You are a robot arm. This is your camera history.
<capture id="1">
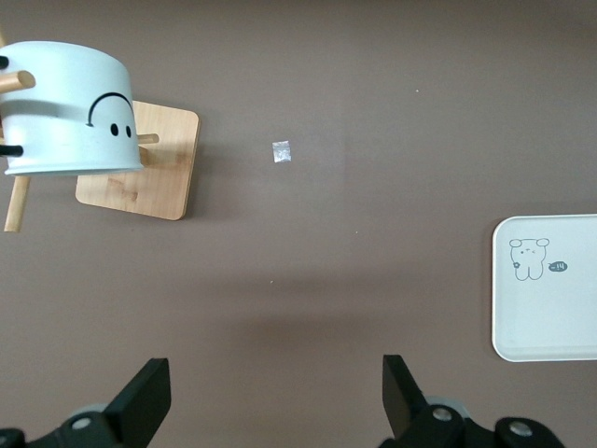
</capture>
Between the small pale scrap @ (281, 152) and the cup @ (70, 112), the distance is 12.4 inches.
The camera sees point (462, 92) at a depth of 20.7 inches.
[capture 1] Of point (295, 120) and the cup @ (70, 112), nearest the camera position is the cup @ (70, 112).
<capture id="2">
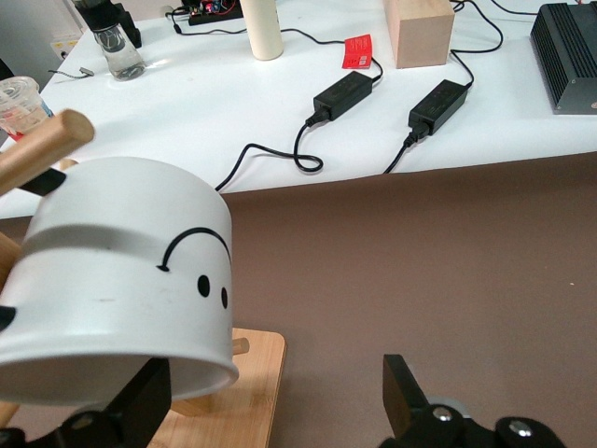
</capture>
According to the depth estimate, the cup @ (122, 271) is 4.9 inches from the camera.
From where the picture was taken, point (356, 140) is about 23.0 inches away.
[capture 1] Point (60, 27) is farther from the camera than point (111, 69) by 9.9 inches.
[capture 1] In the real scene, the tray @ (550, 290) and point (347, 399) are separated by 13.8 inches, point to point.
